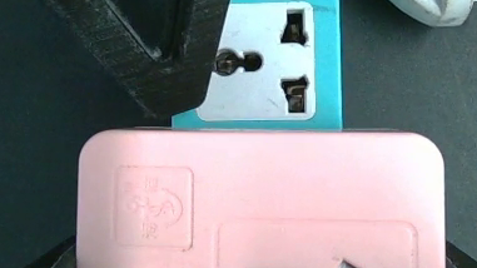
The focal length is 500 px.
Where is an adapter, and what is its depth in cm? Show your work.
Location: (251, 261)
Endpoints: (76, 261), (445, 261)
Apparent size = 445 - 76 = 369 px
Real size ≈ 6.1 cm
Depth = focal length * real size / apparent size = 500 * 6.1 / 369 = 8.3 cm
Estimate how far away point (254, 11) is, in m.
0.146
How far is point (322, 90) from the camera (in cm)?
14.5
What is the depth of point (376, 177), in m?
0.080
